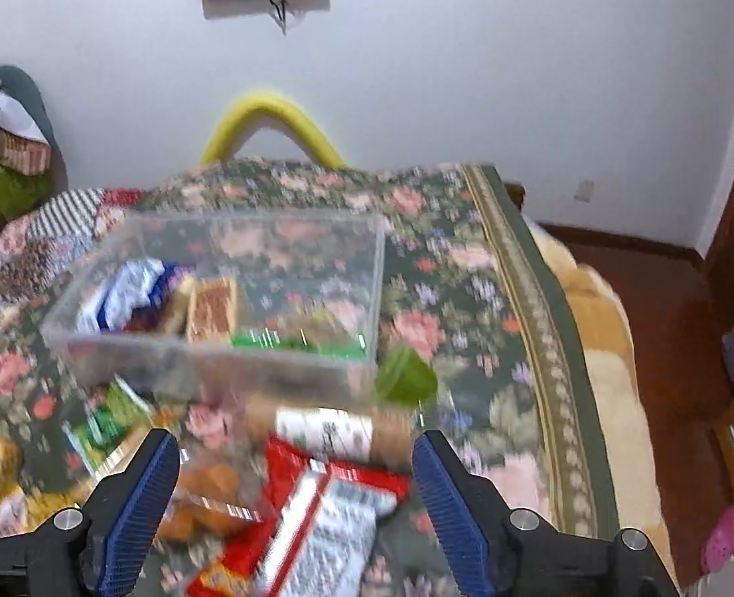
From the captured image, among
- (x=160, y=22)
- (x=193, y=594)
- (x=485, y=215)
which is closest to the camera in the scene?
(x=193, y=594)

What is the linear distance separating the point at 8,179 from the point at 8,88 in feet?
1.269

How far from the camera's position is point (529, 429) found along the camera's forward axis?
0.882 feet

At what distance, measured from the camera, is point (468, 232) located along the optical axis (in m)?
0.500

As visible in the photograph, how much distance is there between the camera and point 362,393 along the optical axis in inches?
10.07

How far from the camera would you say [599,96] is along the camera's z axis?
1259 mm

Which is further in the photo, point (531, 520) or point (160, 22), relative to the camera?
point (160, 22)

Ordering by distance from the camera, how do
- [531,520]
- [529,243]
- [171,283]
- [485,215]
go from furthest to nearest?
[485,215] → [529,243] → [171,283] → [531,520]

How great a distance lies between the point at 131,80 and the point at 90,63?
197mm

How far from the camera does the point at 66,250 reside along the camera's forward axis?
0.774 meters

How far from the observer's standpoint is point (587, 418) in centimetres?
27.8

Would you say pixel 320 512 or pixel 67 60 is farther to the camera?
pixel 67 60

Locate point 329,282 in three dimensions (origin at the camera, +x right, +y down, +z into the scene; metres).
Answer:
(-0.036, -0.015, 0.394)

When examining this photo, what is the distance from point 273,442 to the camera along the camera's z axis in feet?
0.780

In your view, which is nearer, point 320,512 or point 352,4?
point 320,512

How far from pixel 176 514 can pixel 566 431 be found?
10.43 inches

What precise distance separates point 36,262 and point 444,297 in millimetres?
936

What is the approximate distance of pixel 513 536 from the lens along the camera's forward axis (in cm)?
6.7

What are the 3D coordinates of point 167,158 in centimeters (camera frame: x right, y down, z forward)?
(-74.2, -56.1, 138.9)

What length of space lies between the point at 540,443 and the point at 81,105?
1.751 meters

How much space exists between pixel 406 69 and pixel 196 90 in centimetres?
73.1

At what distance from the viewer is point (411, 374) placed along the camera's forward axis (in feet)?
0.880

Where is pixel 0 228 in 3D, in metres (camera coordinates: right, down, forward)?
(-1.074, -0.249, 0.858)
